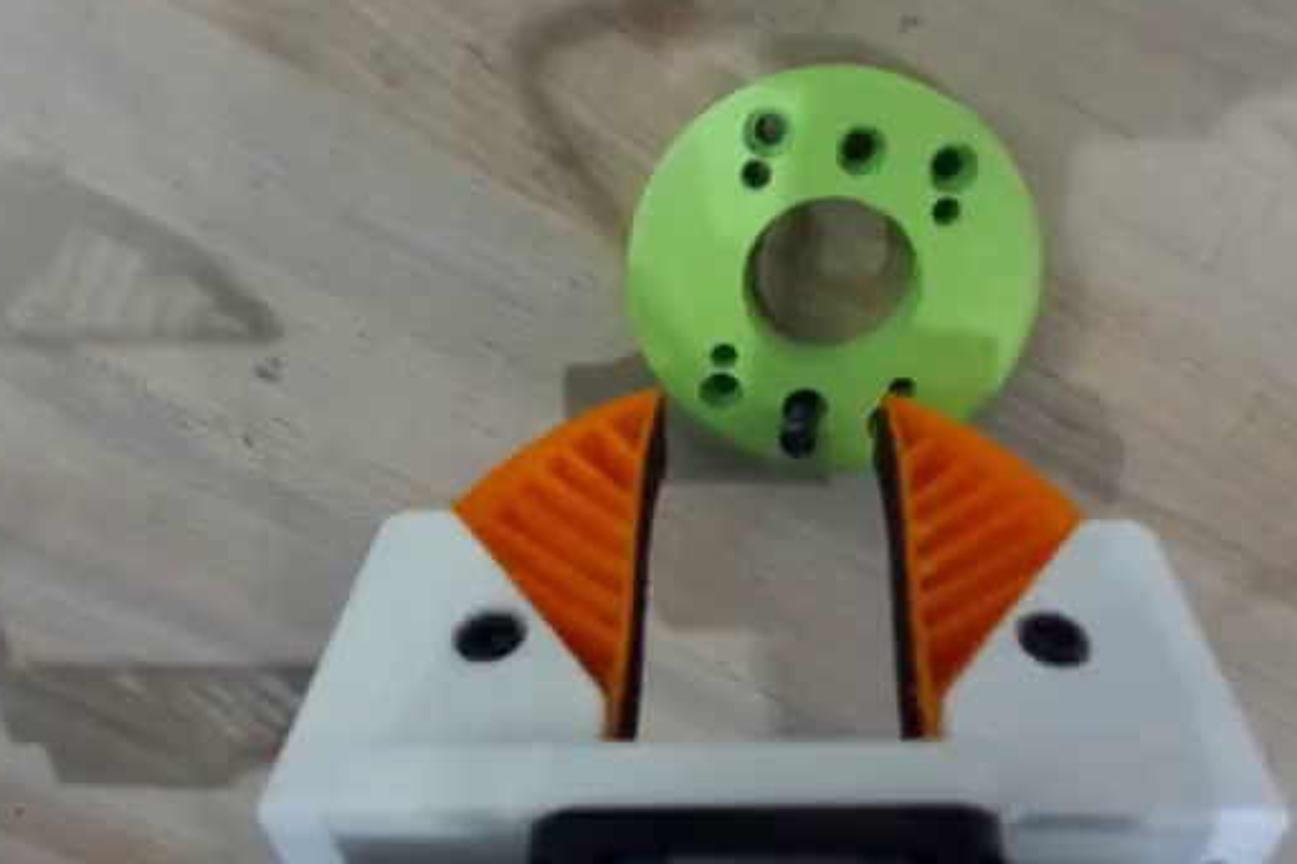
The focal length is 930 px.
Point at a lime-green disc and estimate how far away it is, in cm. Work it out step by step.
Location: (822, 133)
Edges: (644, 353), (1018, 171)
Apparent size = √((1018 - 644)² + (353 - 171)²) = 416 px
True size ≈ 8.8 cm
Depth = focal length · true size / apparent size = 930 · 8.8 / 416 = 19.7 cm
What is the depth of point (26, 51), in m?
0.210
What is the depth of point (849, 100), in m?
0.186
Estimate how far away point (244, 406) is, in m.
0.236
